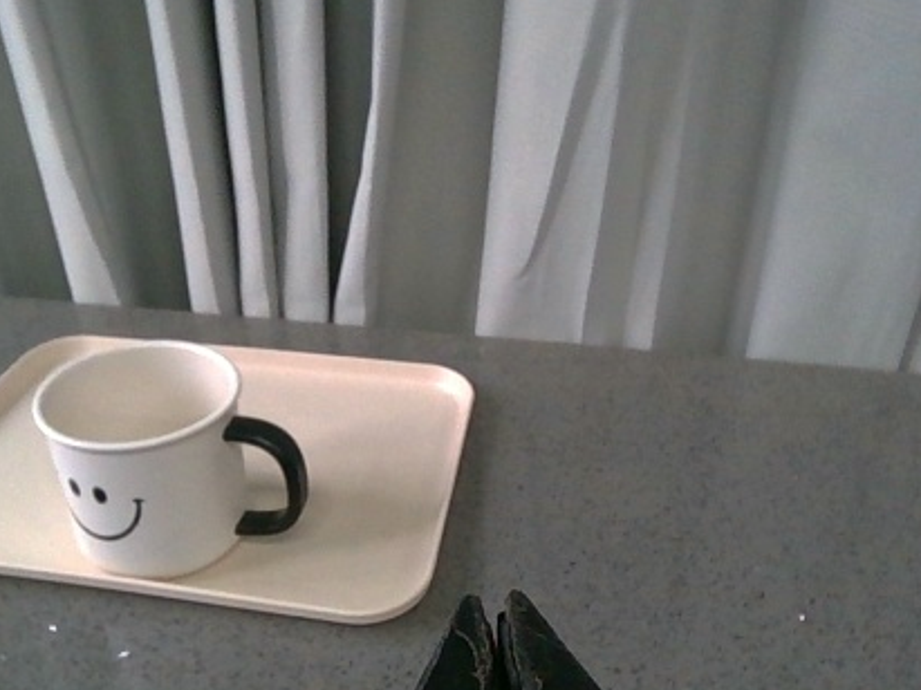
Between the plate and the mug, the one that lies farther from the camera is the plate.
The breadth of the mug is about 9 centimeters.
